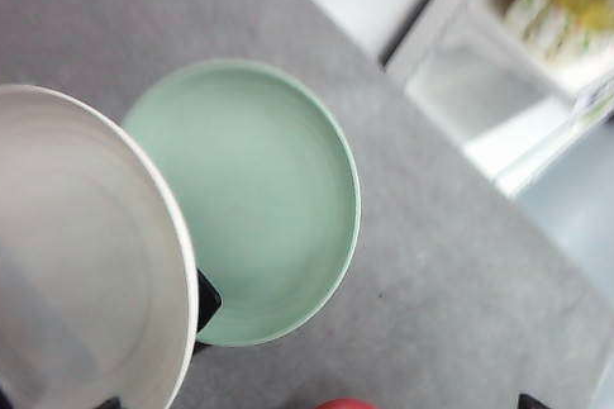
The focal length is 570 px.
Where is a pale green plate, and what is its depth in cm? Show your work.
Location: (252, 157)
Edge pixels: (209, 62), (302, 322)
Span in pixels = sqrt((302 - 209)^2 + (322 - 62)^2) = 276 px
Actual span ≈ 19.6 cm
Depth = focal length * actual span / span in pixels = 570 * 19.6 / 276 = 40.5 cm
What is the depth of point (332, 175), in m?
0.40
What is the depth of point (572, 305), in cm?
78.0
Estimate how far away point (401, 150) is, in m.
0.80
